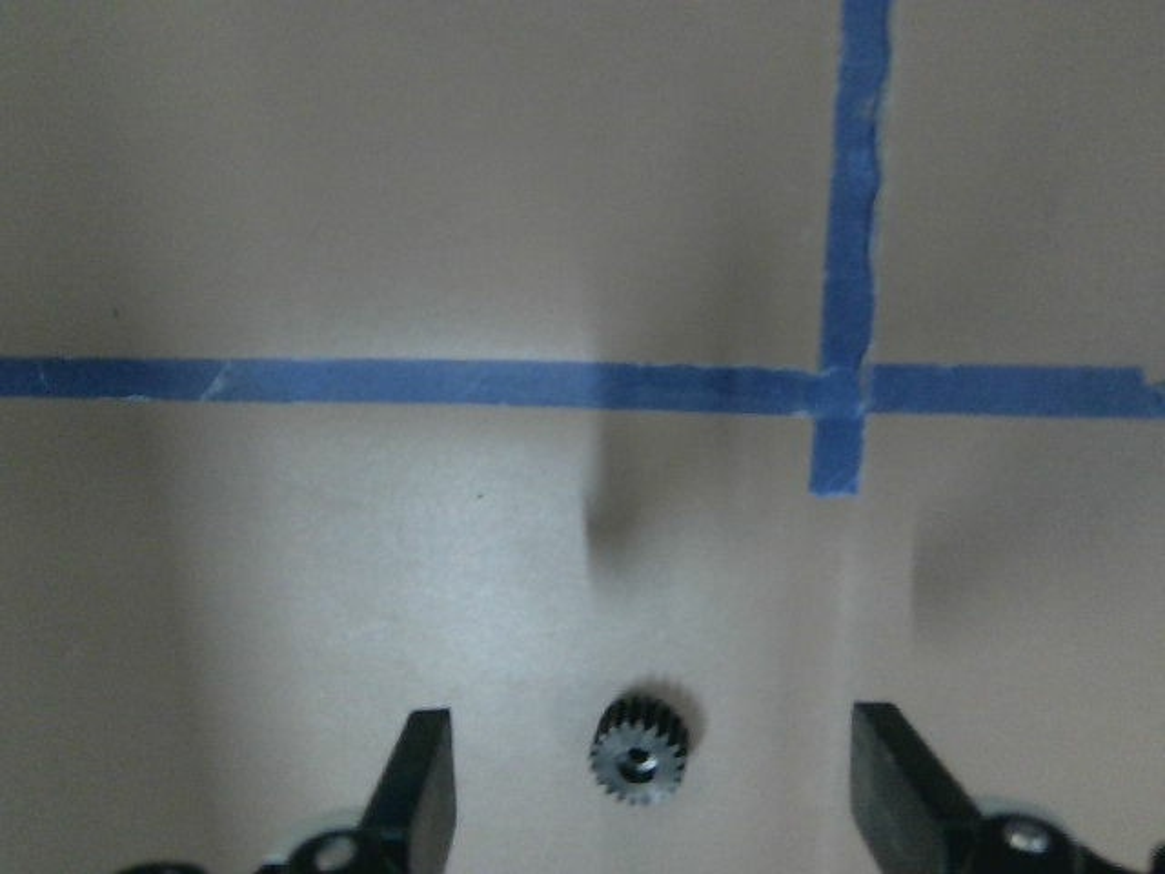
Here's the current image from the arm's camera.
Operator: The toothed gear — how wide is it in reality? Give it in cm.
Robot: 2cm
Operator: How far is the toothed gear from where the picture was taken? Give it in cm.
Robot: 19cm
